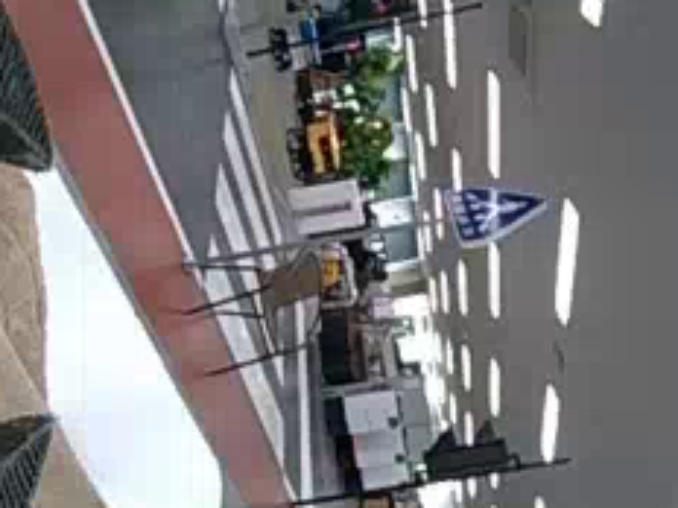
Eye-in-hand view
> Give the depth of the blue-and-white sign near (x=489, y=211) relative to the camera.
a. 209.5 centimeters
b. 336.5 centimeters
b
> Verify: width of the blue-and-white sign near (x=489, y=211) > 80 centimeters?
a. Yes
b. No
b
